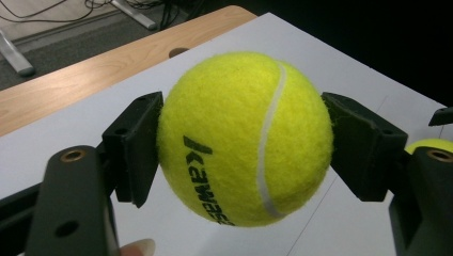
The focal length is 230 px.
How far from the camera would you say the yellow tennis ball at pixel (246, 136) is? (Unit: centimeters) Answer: 7.1
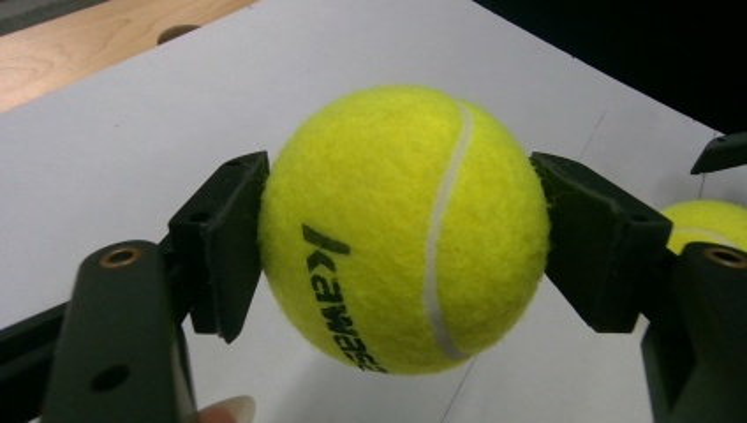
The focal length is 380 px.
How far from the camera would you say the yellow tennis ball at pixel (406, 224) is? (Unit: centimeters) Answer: 6.9
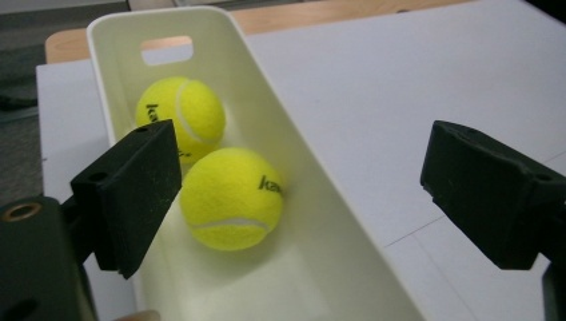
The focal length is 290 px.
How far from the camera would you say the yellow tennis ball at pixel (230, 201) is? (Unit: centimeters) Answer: 16.9
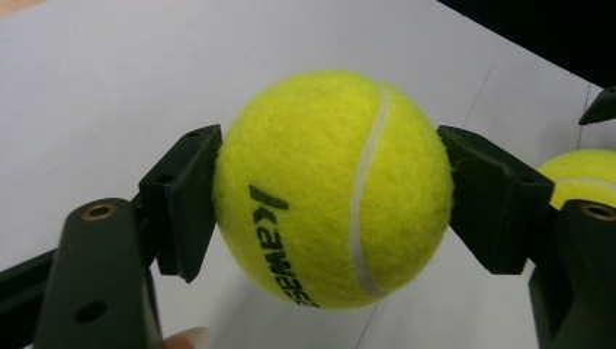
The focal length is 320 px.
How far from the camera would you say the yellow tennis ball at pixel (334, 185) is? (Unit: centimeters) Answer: 6.9
